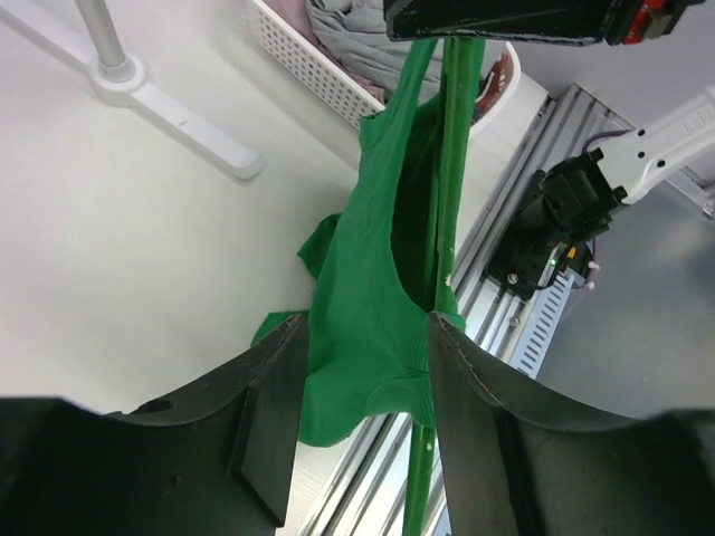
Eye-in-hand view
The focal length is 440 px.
Is the spot at (208,356) less than 30 centimeters away from where the picture was taken?
[a] No [b] Yes
a
Is the spot at (36,222) less than 20 centimeters away from where the picture was taken?
[a] No [b] Yes
a
Is the spot at (110,323) less than 60 centimeters away from where the picture was taken?
[a] No [b] Yes
b
Is the spot at (124,278) less than 20 centimeters away from where the picture was taken?
[a] No [b] Yes
a
Is the spot at (209,359) less than 20 centimeters away from where the picture was taken?
[a] Yes [b] No
b
